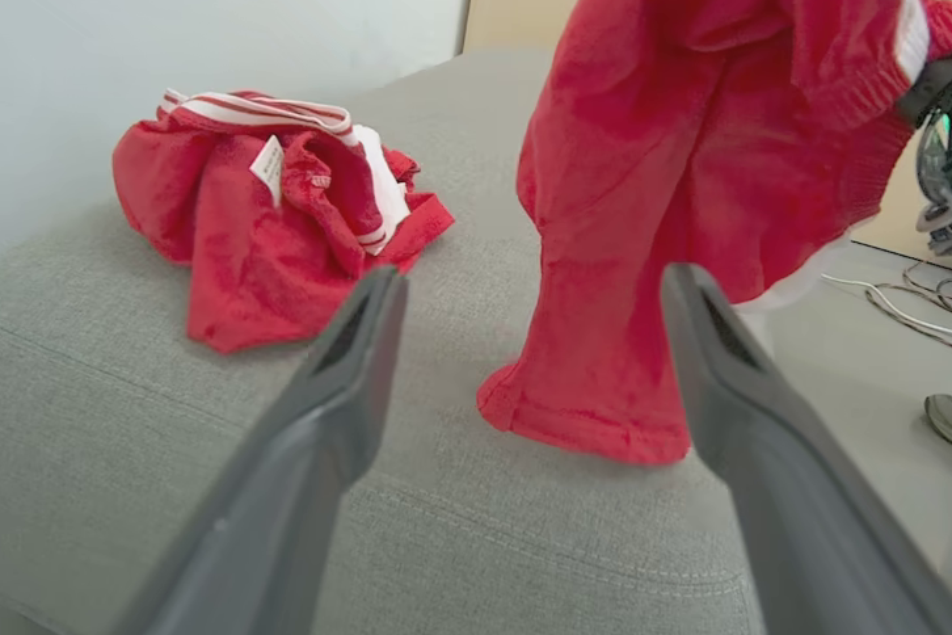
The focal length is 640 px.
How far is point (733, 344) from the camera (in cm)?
8.8
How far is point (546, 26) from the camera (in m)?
1.447
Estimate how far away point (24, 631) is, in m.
0.505
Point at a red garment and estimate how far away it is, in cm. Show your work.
Position in the image: (719, 135)
Edge pixels: (569, 20), (885, 184)
Apparent size = sqrt((885 - 569)^2 + (184 - 20)^2) = 356 px
Actual size: about 11.7 cm
Distance = focal length * actual size / apparent size = 640 * 11.7 / 356 = 21.0 cm
